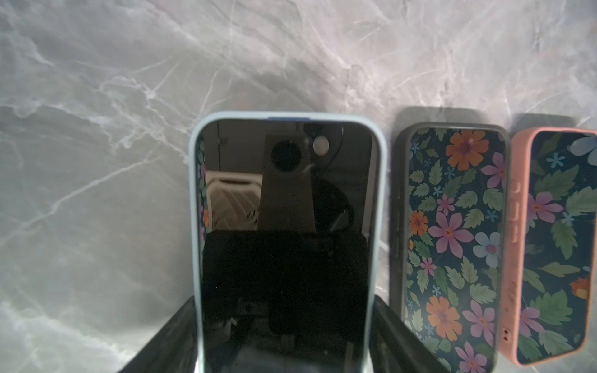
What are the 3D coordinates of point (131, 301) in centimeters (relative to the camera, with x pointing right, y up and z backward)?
(-7.0, -4.8, -9.4)

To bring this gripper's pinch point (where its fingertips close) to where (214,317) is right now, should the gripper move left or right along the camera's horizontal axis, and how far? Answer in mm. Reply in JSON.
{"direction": "left", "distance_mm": 27}

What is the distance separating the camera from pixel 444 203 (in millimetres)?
116

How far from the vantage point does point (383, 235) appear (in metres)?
0.122

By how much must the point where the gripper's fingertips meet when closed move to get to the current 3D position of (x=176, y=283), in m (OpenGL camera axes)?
(-0.051, 0.009, -0.004)

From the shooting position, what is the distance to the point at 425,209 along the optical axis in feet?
0.376

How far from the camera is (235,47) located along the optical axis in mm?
99

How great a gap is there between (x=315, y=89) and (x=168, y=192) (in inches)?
3.40

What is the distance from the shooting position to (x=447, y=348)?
0.123 meters

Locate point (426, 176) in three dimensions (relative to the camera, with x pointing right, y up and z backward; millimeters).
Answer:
(76, 6, -113)

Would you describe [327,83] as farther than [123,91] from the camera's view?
Yes

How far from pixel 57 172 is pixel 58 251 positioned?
0.031 meters

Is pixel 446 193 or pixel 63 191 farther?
pixel 446 193

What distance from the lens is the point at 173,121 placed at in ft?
0.310

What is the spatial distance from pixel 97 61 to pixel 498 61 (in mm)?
223

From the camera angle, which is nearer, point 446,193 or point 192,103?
point 192,103

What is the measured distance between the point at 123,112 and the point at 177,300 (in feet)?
0.274

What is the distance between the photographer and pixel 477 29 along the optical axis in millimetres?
129

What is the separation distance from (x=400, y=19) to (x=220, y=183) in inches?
5.17

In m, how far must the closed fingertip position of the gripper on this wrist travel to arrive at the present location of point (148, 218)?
0.072

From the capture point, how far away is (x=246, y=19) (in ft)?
0.325

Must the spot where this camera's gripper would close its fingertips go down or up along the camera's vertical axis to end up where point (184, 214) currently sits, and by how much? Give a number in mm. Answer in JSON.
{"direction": "up", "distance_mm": 40}

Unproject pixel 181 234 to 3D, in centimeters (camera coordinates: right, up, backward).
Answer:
(-4.9, -2.0, -9.8)

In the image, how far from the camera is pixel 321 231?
83mm
